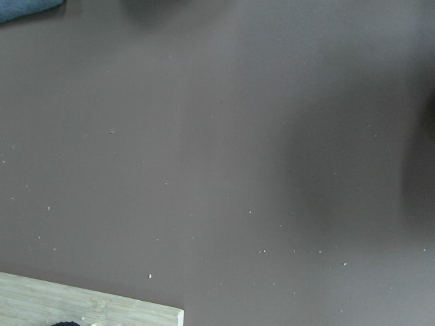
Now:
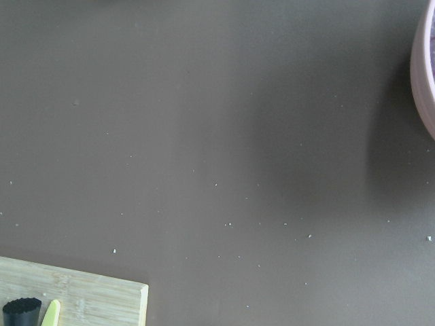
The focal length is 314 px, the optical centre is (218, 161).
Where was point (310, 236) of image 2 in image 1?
[345, 263]
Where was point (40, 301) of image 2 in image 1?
[78, 325]
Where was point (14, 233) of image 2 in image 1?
[52, 257]
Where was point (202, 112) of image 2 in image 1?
[236, 141]
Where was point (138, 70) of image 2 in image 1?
[172, 100]
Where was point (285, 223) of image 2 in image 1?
[320, 251]
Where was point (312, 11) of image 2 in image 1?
[344, 42]
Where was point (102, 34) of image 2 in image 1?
[137, 65]
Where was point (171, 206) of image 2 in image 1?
[206, 232]
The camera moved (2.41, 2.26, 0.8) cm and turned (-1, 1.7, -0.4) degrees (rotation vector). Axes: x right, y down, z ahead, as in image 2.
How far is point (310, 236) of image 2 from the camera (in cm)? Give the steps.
Match in image 1: (345, 263)
Lens distortion: small
With the camera's turn undone = (345, 263) rotated by (1, -1.7, 0.4) degrees = (333, 257)
Parallax in x = 333 - 310 = 23 px
Pixels from centre = 333 - 218 = 115 px
Depth = (focal length * move right - pixels from centre * move ahead) / parallax = (314 * 2.41 - 115 * 0.8) / 23 = (756.74 - 92) / 23 = 664.74 / 23 = 28.9 cm
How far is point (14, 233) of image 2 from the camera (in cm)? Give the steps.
Match in image 1: (52, 257)
Lens distortion: small
With the camera's turn undone = (52, 257) rotated by (1, -1.7, 0.4) degrees = (40, 251)
Parallax in x = 40 - 14 = 26 px
Pixels from centre = 40 - 218 = -178 px
Depth = (focal length * move right - pixels from centre * move ahead) / parallax = (314 * 2.41 - (-178) * 0.8) / 26 = (756.74 - (-142.4)) / 26 = 899.14 / 26 = 34.6 cm
